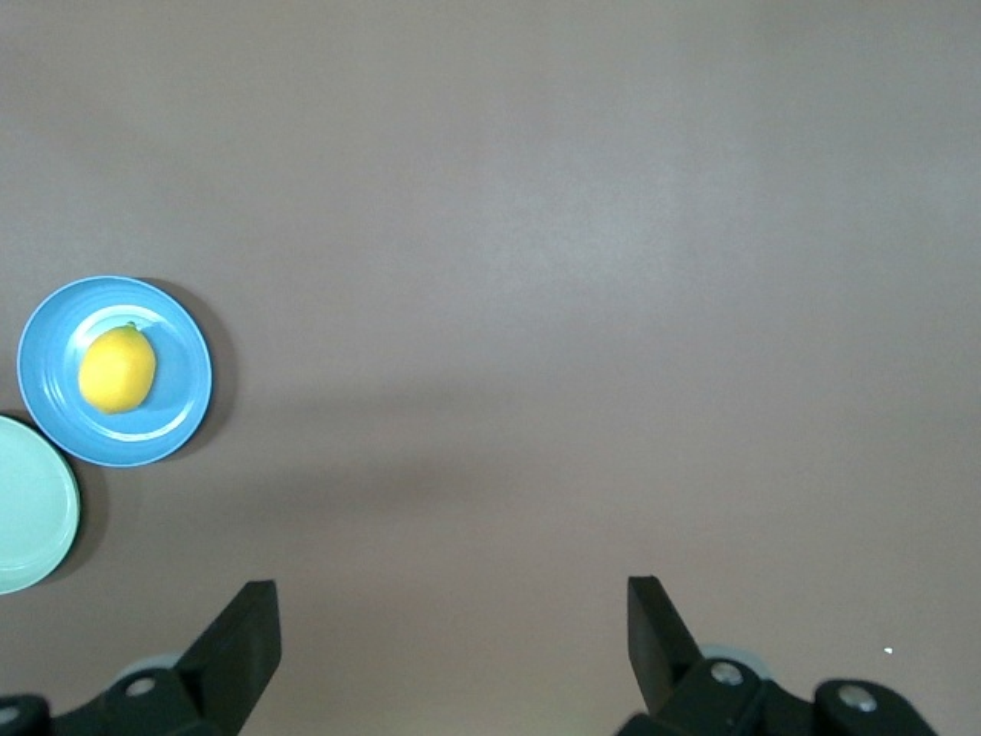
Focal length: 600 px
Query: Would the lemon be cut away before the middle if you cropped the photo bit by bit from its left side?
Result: yes
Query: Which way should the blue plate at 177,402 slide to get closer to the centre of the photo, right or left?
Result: right
